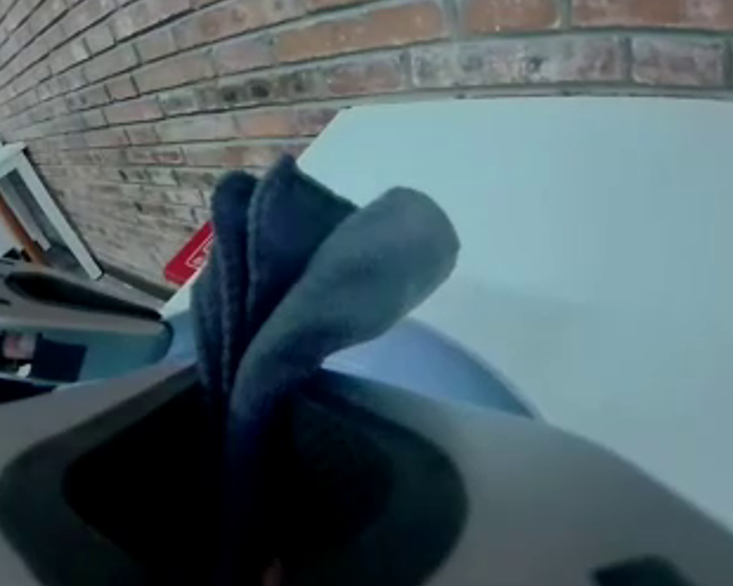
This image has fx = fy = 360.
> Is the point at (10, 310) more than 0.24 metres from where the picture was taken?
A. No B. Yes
A
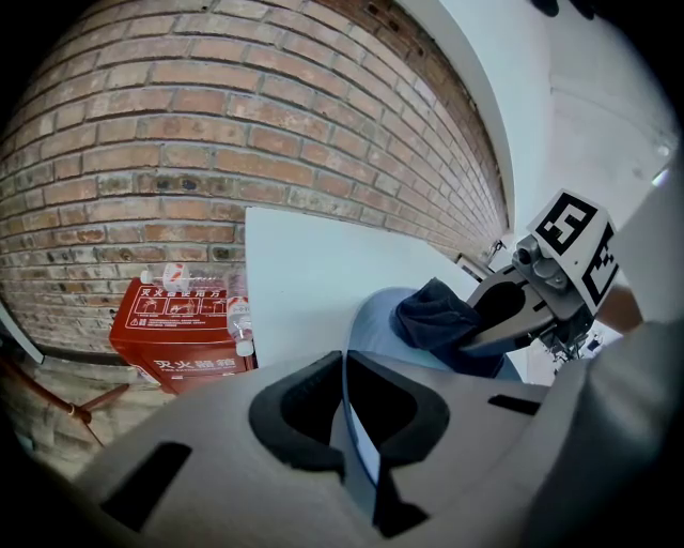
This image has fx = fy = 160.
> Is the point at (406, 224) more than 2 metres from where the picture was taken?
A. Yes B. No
B
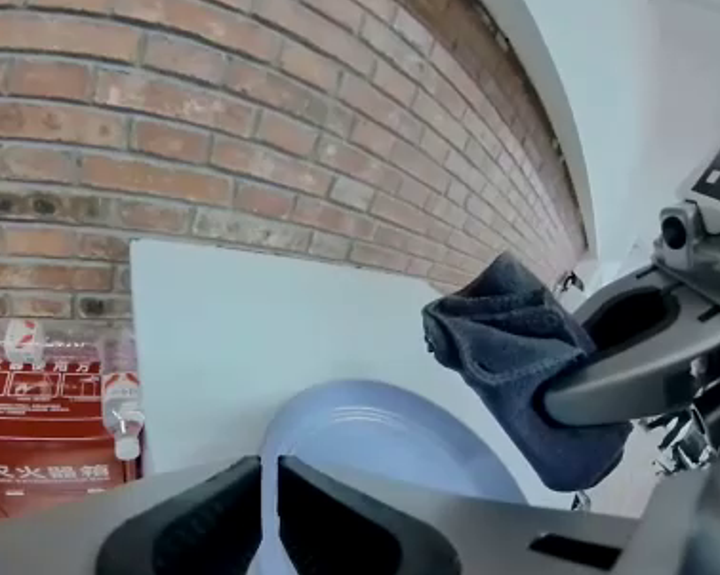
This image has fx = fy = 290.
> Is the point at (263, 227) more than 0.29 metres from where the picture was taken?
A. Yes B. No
A
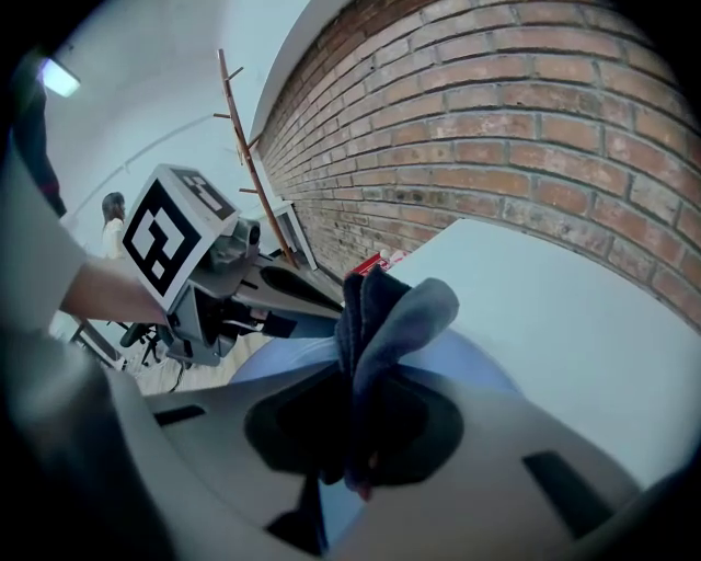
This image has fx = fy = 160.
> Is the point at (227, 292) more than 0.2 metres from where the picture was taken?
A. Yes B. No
B
